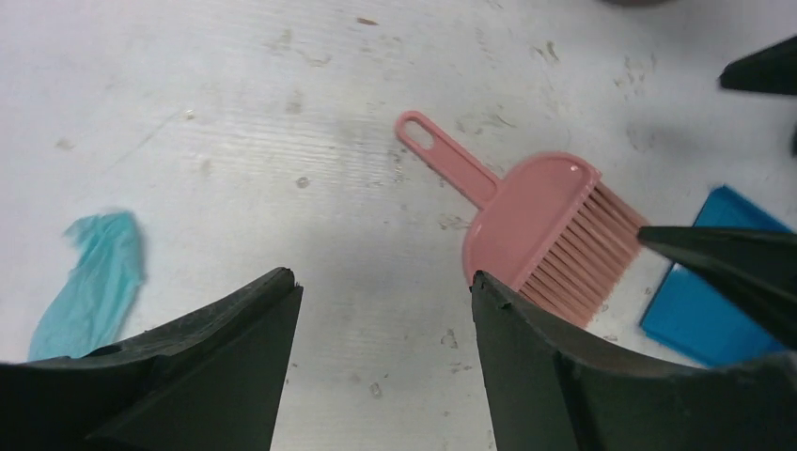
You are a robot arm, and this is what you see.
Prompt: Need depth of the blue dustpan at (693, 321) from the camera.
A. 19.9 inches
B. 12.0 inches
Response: B

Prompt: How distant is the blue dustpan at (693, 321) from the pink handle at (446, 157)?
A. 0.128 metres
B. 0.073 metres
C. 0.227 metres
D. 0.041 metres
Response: C

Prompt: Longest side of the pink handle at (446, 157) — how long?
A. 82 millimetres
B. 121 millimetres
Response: A

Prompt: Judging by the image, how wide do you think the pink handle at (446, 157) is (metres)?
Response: 0.023 metres.

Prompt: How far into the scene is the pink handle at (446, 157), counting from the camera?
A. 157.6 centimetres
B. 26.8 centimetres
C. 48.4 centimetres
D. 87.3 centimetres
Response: B

